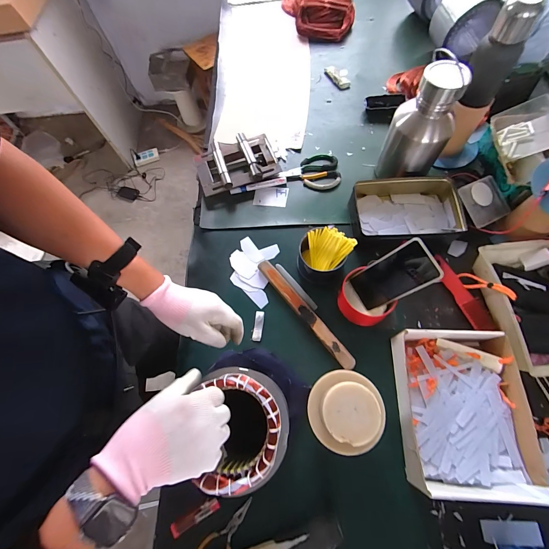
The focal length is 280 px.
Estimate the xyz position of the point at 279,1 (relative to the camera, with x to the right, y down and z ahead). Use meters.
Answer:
(0.018, -1.003, 1.048)

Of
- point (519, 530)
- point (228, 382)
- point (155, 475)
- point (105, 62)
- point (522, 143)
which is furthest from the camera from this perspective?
point (105, 62)

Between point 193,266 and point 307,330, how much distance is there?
11.75 inches

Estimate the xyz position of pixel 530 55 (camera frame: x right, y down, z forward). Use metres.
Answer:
(0.605, -0.519, 0.674)

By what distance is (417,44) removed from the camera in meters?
0.912

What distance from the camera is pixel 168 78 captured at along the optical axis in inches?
61.31

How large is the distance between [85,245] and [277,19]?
1.217 meters

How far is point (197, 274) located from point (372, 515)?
0.547m

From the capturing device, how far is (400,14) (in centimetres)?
98.1

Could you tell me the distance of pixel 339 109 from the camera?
83.6 centimetres

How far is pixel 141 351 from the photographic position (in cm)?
59.3

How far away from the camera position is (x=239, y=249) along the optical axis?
0.669 metres

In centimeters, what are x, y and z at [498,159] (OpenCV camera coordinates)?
(50.7, -26.1, 64.5)

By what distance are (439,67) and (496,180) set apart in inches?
11.30

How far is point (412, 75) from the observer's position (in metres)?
0.808

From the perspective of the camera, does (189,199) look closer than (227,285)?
No

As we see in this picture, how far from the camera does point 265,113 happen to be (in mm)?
1354

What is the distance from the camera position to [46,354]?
0.929ft

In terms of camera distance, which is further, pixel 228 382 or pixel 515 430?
pixel 515 430

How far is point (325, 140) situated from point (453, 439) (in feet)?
2.375

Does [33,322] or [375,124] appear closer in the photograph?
[33,322]

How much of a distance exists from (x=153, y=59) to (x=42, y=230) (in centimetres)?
186.6

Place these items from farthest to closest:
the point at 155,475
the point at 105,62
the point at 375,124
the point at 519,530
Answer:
1. the point at 105,62
2. the point at 375,124
3. the point at 519,530
4. the point at 155,475
